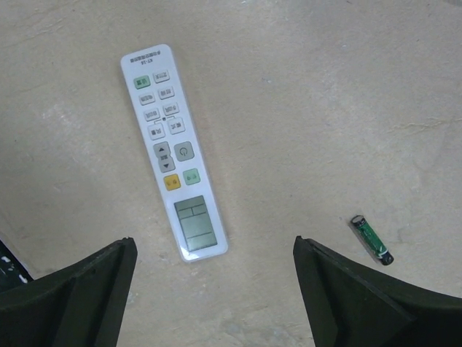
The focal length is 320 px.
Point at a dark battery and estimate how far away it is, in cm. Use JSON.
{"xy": [372, 239], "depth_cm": 23.4}
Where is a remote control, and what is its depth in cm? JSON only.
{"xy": [173, 153], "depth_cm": 21.6}
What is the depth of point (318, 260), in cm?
10.9
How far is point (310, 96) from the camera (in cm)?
22.8
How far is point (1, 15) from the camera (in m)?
0.222
